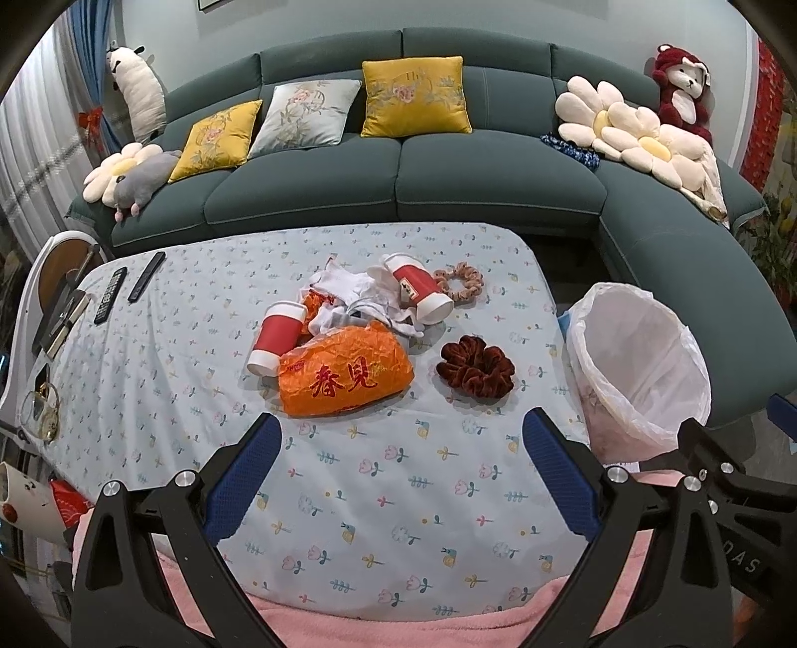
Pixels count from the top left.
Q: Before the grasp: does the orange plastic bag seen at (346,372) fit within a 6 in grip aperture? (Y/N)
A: Y
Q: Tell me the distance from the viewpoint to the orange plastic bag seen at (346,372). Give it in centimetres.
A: 30.6
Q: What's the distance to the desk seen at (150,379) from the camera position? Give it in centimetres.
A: 35.3
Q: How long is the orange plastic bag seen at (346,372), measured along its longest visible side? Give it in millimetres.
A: 142
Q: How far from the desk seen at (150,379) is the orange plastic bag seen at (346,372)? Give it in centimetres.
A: 33.8
